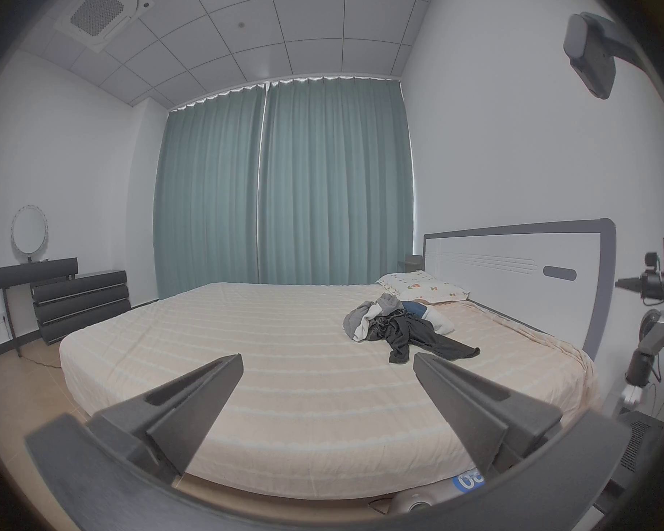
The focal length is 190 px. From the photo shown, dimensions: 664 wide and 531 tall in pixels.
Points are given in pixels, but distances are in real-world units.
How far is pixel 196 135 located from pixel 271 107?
1.09 meters

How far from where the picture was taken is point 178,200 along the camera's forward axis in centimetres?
191.0

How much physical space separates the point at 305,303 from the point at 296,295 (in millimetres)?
222

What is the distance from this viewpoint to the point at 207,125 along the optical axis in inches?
70.94

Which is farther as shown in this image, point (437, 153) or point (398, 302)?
point (437, 153)

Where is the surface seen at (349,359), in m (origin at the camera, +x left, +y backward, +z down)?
(-0.055, -0.543, 0.290)

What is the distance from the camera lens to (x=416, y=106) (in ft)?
4.93

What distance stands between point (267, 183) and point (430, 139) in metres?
1.69

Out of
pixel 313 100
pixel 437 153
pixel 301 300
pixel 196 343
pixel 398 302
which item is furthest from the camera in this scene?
pixel 313 100

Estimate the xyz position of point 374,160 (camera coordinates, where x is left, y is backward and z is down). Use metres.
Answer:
(-0.471, -1.866, -1.147)

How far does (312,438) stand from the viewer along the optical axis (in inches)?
10.69

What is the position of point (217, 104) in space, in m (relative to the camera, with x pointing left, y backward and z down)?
(1.507, -1.766, -2.157)

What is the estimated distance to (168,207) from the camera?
1.92m

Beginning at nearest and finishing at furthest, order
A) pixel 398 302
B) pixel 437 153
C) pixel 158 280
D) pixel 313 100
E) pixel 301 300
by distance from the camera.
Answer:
pixel 398 302
pixel 301 300
pixel 437 153
pixel 313 100
pixel 158 280

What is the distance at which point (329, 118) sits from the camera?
1.81 metres

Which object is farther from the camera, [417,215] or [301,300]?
[417,215]

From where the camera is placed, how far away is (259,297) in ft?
4.01

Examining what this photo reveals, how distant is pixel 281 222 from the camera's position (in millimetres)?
1945

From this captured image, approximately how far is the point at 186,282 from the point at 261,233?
1242 mm

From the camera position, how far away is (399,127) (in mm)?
1811

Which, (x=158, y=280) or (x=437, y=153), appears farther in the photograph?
(x=158, y=280)

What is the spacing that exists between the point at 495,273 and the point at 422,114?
5.373 feet

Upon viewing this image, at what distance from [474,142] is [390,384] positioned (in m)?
1.35
